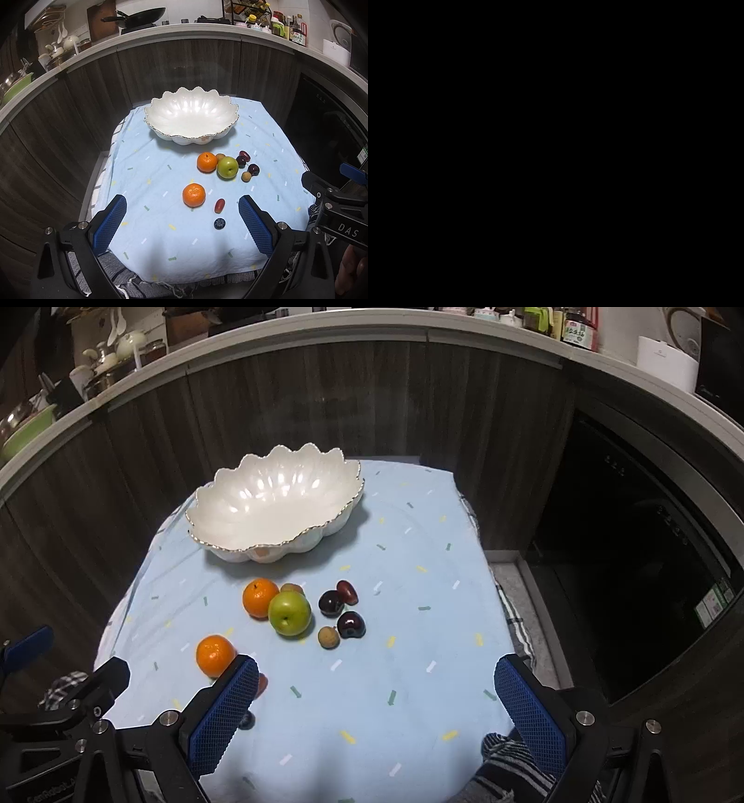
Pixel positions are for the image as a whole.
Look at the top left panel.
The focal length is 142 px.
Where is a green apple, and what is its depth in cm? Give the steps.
Pixel: (227, 166)
Opposite edges: (224, 179), (230, 156)
Size in pixels = √((230 - 224)² + (179 - 156)²) = 24 px
Real size ≈ 5.0 cm
Depth = focal length × real size / size in pixels = 142 × 5.0 / 24 = 29.6 cm
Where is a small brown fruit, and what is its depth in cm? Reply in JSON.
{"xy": [245, 176], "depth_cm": 29.0}
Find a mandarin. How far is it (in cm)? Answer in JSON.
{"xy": [193, 194], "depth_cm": 25.4}
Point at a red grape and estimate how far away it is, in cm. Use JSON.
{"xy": [219, 205], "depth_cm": 25.5}
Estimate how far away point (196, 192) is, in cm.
25.5
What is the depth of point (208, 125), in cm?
43.7
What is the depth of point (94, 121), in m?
0.77
